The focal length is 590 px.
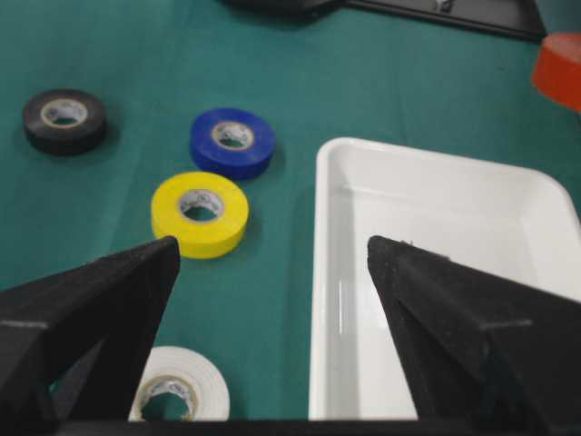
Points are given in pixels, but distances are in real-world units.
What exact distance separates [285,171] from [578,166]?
303 millimetres

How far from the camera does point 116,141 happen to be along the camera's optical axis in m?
0.497

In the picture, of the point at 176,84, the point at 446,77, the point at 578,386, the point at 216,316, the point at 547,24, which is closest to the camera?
the point at 578,386

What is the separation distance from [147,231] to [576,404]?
0.393 meters

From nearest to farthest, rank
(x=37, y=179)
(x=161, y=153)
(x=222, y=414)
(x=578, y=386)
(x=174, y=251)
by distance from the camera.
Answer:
(x=578, y=386)
(x=174, y=251)
(x=222, y=414)
(x=37, y=179)
(x=161, y=153)

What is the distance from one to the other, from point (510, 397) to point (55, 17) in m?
0.617

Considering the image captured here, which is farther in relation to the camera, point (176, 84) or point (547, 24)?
point (547, 24)

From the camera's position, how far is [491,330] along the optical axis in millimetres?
86

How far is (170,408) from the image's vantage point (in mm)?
359

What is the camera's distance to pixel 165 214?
16.98 inches

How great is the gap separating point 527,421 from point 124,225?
1.301ft

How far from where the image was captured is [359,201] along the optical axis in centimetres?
50.3

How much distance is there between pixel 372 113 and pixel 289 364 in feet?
0.948

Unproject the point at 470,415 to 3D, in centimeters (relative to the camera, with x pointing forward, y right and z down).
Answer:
(11.4, 3.6, 3.7)

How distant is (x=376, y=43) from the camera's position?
26.19 inches

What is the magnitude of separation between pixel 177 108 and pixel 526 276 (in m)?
0.335

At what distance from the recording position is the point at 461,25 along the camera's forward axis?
0.719m

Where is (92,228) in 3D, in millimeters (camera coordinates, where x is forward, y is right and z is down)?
(436, -144, 2)

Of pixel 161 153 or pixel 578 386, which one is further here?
pixel 161 153

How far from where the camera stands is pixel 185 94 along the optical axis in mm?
550

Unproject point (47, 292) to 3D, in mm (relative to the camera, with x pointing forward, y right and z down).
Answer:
(103, -42, 12)

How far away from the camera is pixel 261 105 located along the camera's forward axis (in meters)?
0.559

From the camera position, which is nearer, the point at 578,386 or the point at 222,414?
the point at 578,386
